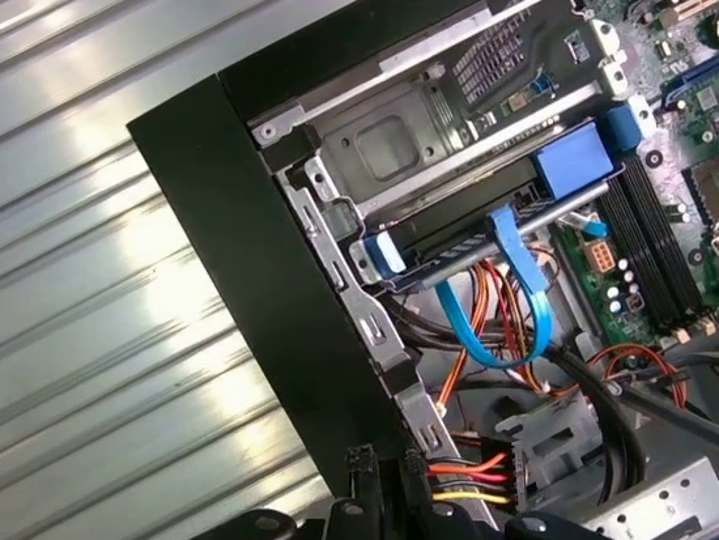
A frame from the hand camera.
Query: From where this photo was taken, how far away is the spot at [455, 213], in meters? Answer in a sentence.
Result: From the viewpoint of this photo, the spot at [455, 213] is 0.209m away.
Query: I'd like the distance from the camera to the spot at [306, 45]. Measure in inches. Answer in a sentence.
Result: The z-distance from the camera to the spot at [306, 45] is 7.0in.
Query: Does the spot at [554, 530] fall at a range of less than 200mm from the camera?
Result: Yes
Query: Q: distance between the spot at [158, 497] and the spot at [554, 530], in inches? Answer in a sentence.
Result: As the crow flies, the spot at [158, 497] to the spot at [554, 530] is 13.1in.
